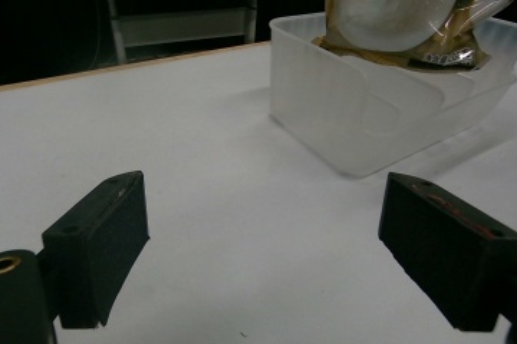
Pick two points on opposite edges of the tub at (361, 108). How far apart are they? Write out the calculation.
Physical size ≈ 22.9 cm
Edges: (271, 93), (499, 100)
Size in the image = √((499 − 271)² + (100 − 93)²) = 228 px
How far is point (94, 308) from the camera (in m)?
0.066
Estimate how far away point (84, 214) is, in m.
0.070
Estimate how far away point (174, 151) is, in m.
0.278
